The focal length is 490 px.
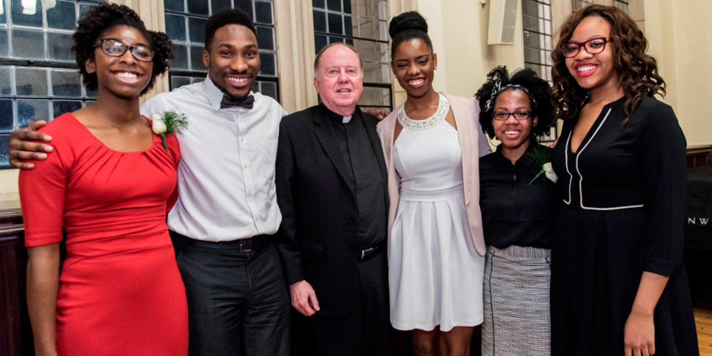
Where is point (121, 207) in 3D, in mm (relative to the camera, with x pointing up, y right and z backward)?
(-92, -728, -1537)

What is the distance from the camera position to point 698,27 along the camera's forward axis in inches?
296

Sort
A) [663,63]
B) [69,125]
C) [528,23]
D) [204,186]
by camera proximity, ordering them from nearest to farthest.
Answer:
[69,125] < [204,186] < [528,23] < [663,63]

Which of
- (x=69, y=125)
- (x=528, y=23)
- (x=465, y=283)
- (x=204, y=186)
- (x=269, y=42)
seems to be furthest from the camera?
(x=528, y=23)

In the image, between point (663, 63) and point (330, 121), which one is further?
point (663, 63)

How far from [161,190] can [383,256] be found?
102cm

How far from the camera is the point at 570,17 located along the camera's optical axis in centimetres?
190

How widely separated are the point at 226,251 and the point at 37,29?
202 cm

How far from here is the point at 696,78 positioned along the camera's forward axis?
25.1 feet

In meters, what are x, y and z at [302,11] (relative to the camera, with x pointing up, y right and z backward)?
(1.32, -0.43, -3.91)

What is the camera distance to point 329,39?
14.1 feet

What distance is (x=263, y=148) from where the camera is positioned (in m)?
2.00

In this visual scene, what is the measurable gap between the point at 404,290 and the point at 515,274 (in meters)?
0.48

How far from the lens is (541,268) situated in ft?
6.61

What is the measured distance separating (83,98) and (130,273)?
195 centimetres

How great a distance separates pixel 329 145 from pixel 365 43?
272cm

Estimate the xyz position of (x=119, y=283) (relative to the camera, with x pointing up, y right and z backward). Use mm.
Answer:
(-326, -730, -1524)

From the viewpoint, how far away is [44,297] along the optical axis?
1.42 meters

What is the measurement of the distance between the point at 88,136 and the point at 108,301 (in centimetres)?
50

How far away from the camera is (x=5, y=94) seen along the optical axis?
2.76 m

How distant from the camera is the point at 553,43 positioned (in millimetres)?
5898

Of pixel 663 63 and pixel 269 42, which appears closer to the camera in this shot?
pixel 269 42

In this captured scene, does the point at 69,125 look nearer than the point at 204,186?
Yes
